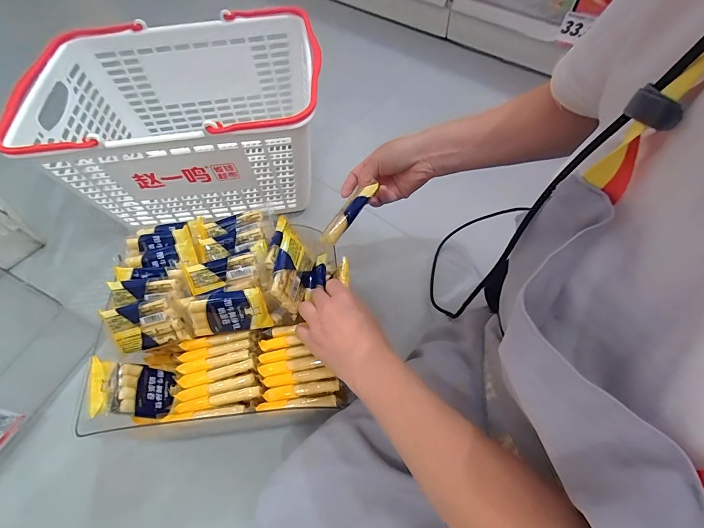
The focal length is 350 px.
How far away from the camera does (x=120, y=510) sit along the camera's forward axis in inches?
18.68

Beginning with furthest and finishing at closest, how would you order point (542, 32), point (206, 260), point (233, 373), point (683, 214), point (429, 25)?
point (429, 25) → point (542, 32) → point (206, 260) → point (233, 373) → point (683, 214)

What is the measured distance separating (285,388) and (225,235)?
220mm

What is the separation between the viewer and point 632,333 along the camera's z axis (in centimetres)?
19.8

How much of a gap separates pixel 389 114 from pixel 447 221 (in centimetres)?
43.9

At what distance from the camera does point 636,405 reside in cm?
18.7

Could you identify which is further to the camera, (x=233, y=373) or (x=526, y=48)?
(x=526, y=48)

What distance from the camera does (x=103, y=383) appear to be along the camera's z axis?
39.9cm

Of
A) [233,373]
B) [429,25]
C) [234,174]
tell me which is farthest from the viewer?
[429,25]

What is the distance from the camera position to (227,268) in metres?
0.448

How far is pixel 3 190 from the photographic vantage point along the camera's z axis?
2.573ft

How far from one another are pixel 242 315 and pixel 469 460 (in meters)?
0.295

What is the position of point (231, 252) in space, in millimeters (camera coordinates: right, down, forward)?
(-166, -16, 481)

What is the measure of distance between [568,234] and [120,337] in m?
0.495

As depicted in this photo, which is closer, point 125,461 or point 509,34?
point 125,461

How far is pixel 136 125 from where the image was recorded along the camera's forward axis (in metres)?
0.820

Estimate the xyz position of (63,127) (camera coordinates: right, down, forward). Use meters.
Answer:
(-0.516, -0.244, 0.625)

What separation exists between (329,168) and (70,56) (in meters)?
0.560

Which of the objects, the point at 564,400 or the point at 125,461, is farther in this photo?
the point at 125,461

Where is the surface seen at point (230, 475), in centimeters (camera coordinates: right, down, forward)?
(-17.2, 29.9, 49.4)

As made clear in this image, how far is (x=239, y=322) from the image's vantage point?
0.435 m

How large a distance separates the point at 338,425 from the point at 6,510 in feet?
1.606

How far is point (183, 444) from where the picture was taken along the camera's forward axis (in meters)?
0.512
